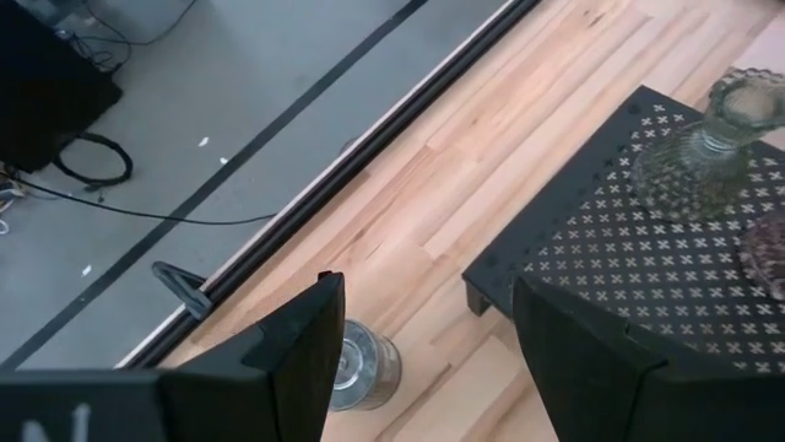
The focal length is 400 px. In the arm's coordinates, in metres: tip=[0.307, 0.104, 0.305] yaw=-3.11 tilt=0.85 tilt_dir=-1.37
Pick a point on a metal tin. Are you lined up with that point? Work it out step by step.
Metal tin: pixel (366, 382)
Spot straight below the gripper: (469, 394)
Error right in the picture ~ -0.081 m
Error up in the picture ~ 0.004 m
Picture right, in the arm's axes = (cos(yaw), sin(yaw)) = (cos(-3.11), sin(-3.11)) = (-1.000, -0.032)
Picture up, in the arm's axes = (-sin(yaw), cos(yaw)) = (0.032, -1.000)
Move = error right * picture right + error up * picture up = -0.081 * (-1.000, -0.032) + 0.004 * (0.032, -1.000) = (0.081, -0.001) m
New position = tip + move = (0.307, 0.104) + (0.081, -0.001) = (0.388, 0.103) m
Distance to move = sqrt(0.081**2 + (-0.001)**2) = 0.081 m
Lined up (within 0.02 m)? 0.081 >= 0.02, so no
